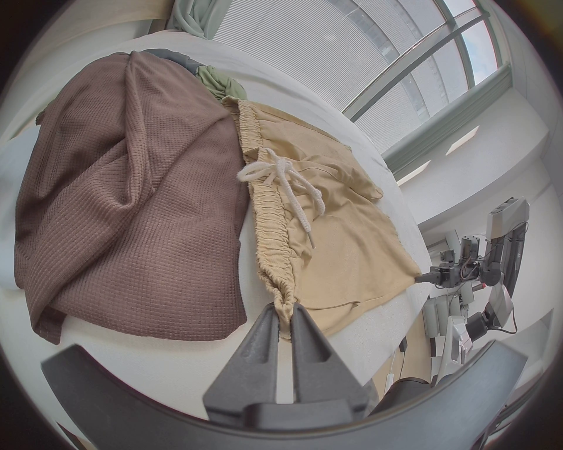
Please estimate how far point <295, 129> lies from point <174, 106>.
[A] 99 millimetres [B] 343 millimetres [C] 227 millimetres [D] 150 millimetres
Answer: [C] 227 millimetres
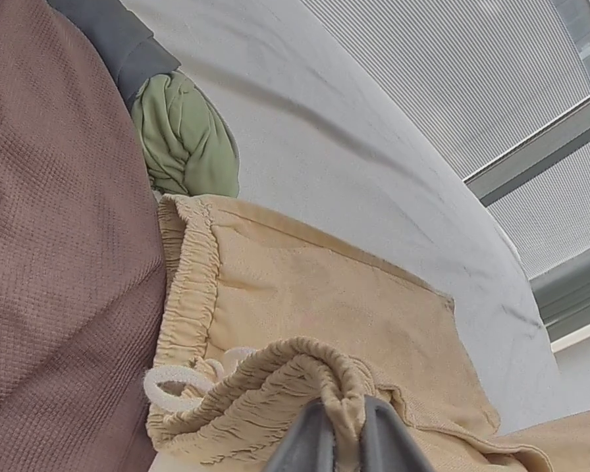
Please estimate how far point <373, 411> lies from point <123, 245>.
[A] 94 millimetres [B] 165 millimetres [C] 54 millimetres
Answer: [B] 165 millimetres
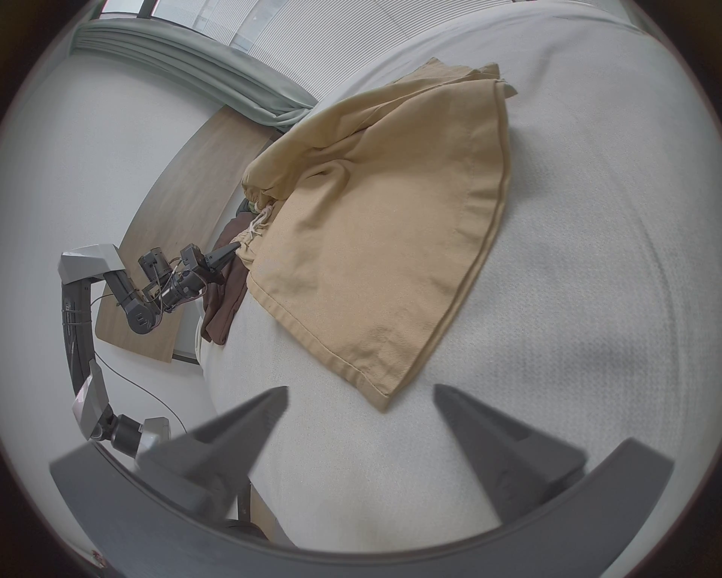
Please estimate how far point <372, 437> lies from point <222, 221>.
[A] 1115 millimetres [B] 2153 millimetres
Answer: [A] 1115 millimetres
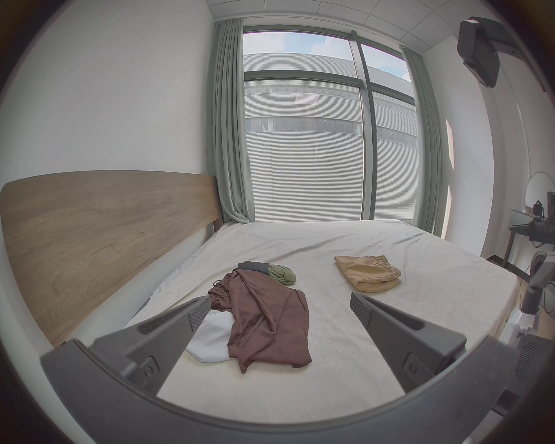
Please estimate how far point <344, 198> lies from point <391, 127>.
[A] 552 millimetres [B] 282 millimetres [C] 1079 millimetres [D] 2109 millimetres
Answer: [C] 1079 millimetres
